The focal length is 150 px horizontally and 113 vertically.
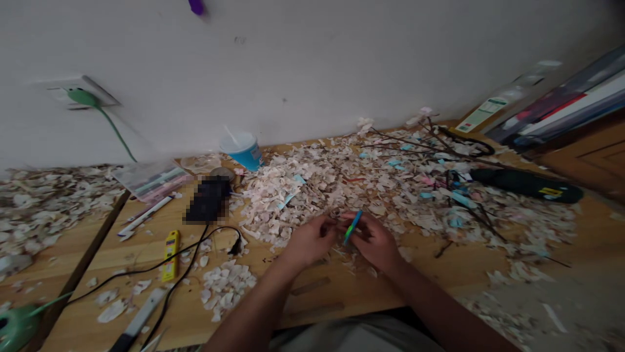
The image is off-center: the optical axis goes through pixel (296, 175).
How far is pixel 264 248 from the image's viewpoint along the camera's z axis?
1.156 feet

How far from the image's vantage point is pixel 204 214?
386 mm

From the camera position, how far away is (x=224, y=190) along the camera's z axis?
0.447m

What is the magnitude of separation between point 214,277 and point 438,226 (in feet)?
1.643

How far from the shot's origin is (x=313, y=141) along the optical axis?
572mm

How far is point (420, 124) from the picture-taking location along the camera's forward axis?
1.700ft

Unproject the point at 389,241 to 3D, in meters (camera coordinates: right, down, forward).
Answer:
(0.159, 0.150, 0.266)

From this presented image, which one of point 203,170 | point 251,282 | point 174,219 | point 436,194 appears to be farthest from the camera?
point 203,170

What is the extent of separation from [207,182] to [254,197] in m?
0.163

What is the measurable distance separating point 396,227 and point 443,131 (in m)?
0.497

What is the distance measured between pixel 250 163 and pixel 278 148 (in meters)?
0.164

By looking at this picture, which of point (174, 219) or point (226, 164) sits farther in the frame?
point (226, 164)

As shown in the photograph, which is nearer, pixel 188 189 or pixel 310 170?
pixel 310 170

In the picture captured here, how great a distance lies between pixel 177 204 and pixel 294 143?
44.6cm

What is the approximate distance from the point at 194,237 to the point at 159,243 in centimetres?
8.2

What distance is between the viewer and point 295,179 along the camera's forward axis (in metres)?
0.382

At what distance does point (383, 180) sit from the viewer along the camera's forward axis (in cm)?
43.1

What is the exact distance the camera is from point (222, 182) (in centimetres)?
44.6

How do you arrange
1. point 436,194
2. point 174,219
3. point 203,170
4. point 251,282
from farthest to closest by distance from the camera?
point 203,170
point 174,219
point 436,194
point 251,282

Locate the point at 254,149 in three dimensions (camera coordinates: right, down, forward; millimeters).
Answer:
(-106, -86, 394)

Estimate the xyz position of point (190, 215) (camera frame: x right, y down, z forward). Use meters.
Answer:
(-0.265, 0.132, 0.387)

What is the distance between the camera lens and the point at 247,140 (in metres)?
0.376
